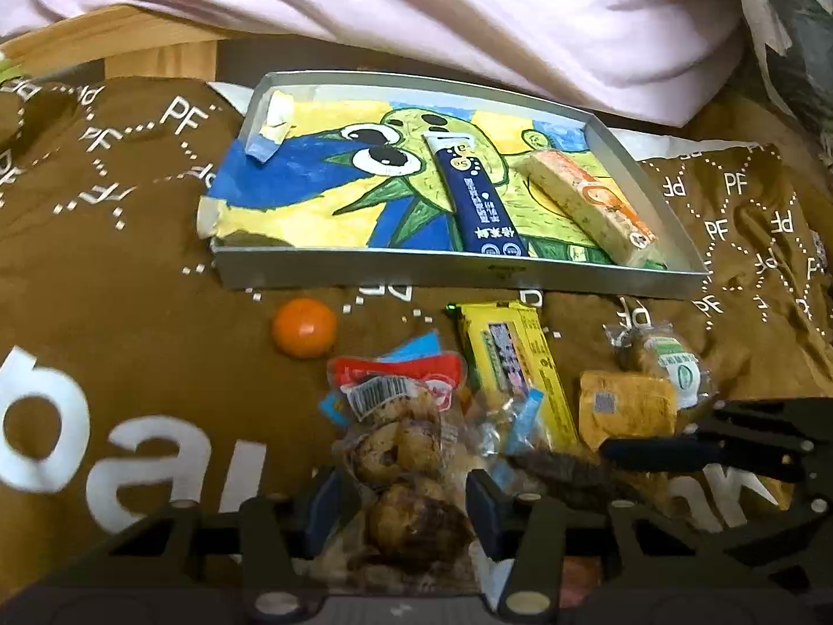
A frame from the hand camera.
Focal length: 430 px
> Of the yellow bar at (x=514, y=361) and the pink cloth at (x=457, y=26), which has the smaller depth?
Of the yellow bar at (x=514, y=361) and the pink cloth at (x=457, y=26), the one in front from the camera's view is the yellow bar.
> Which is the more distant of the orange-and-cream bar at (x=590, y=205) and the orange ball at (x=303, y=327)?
Out of the orange-and-cream bar at (x=590, y=205) and the orange ball at (x=303, y=327), the one further from the camera is the orange-and-cream bar.
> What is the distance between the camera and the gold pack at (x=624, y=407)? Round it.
The gold pack at (x=624, y=407) appears at a camera distance of 8 inches.
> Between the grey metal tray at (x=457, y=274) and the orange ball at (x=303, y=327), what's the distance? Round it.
The actual distance between the grey metal tray at (x=457, y=274) and the orange ball at (x=303, y=327) is close to 4 inches.
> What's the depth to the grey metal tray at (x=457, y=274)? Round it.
From where the picture was taken, the grey metal tray at (x=457, y=274) is about 10 inches away.
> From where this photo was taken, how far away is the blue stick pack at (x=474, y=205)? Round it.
Relative to the camera, the blue stick pack at (x=474, y=205) sits at a depth of 11 inches.
